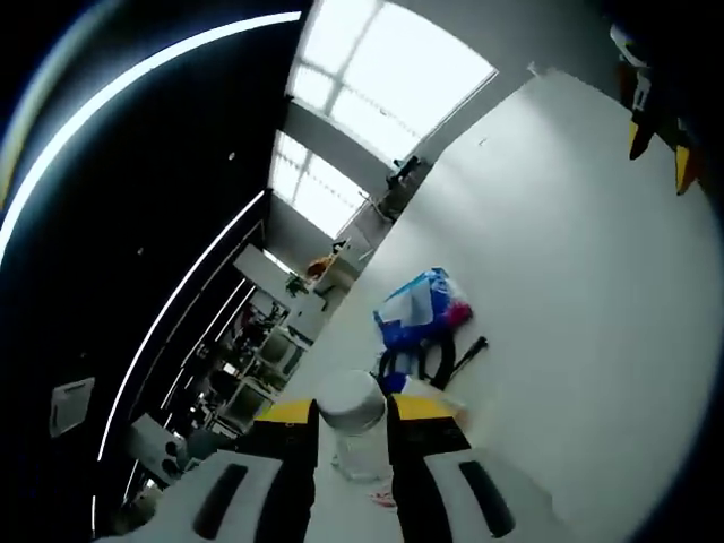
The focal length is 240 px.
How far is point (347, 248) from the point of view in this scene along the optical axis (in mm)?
3548

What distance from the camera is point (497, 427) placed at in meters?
0.17

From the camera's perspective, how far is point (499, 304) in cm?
28.4

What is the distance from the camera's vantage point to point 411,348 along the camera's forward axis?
0.36m

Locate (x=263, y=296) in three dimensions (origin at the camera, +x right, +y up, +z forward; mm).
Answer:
(-2510, -275, 5881)

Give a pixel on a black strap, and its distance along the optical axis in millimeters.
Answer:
[436, 362], 315 millimeters

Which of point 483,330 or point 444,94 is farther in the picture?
point 444,94

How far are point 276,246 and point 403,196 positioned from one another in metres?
4.82

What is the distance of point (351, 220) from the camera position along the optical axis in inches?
161.81

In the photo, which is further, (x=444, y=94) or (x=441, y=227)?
(x=444, y=94)

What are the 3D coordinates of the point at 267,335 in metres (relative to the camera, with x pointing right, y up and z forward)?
(-1.092, -0.581, 2.658)

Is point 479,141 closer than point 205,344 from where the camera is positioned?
Yes

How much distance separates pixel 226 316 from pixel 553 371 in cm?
643.4

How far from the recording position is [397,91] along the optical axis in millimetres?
1725

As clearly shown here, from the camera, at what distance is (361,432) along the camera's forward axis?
93 mm

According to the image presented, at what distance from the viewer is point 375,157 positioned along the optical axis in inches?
107.86

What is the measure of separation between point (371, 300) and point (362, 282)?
284 mm

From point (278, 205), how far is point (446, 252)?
5409mm
